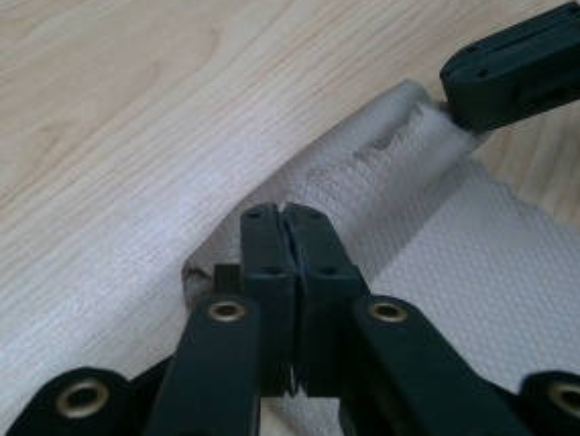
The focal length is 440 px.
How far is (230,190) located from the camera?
0.522 feet

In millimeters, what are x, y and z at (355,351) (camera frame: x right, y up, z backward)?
(10, -21, -70)

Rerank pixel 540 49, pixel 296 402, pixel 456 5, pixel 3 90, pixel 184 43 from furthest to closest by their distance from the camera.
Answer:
pixel 456 5
pixel 184 43
pixel 3 90
pixel 540 49
pixel 296 402

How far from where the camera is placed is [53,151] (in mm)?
152

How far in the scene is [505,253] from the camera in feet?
0.555

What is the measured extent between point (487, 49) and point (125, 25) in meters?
0.144

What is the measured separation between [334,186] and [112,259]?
0.246 feet

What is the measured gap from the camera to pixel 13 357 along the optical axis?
119mm

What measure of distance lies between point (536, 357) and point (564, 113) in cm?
11.8

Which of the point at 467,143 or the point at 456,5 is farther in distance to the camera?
the point at 456,5

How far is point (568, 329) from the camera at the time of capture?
160 mm

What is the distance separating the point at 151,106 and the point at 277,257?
0.113 m

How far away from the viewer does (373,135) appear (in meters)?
0.139

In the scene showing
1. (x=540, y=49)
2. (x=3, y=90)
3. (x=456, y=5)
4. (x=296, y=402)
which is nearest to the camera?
(x=296, y=402)

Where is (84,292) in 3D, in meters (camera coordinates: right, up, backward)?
(-0.064, -0.023, -0.131)

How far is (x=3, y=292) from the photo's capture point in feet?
0.413

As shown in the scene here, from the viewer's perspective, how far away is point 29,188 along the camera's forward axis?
0.143 metres

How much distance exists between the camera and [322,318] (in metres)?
0.077

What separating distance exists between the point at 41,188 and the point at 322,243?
0.358ft

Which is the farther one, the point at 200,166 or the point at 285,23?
the point at 285,23

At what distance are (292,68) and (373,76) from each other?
0.120 feet

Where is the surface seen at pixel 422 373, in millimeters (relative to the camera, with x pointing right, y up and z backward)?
(17, -20, -58)

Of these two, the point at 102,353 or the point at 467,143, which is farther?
the point at 467,143
